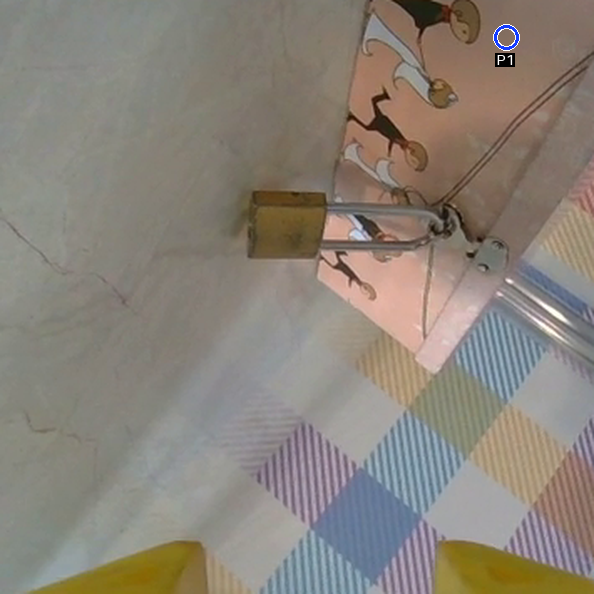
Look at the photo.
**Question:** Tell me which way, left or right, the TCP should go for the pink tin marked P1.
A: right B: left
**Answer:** A

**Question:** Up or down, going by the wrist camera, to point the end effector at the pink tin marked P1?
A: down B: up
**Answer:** B

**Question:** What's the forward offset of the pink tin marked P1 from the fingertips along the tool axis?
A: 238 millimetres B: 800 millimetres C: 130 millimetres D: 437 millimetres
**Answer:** C

